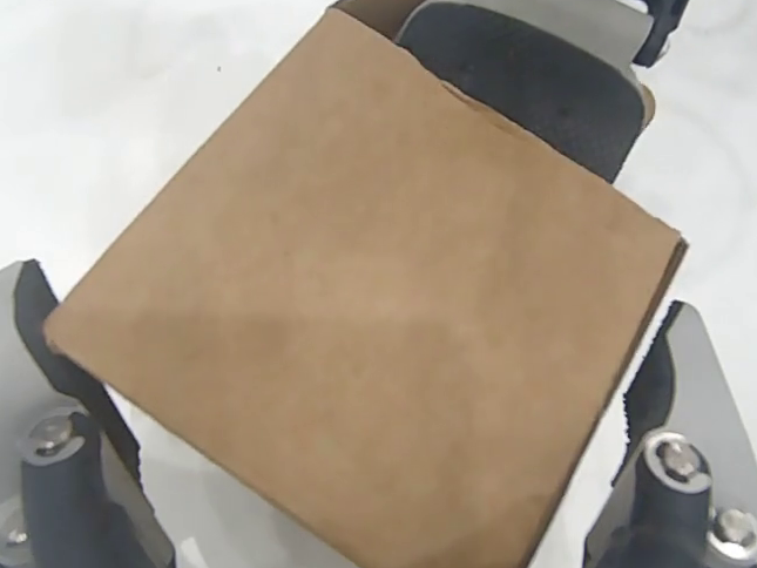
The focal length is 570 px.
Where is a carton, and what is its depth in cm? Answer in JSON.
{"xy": [365, 351], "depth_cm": 8.8}
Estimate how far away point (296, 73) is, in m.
0.107
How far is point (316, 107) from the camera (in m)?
0.104
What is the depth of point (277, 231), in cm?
9.4
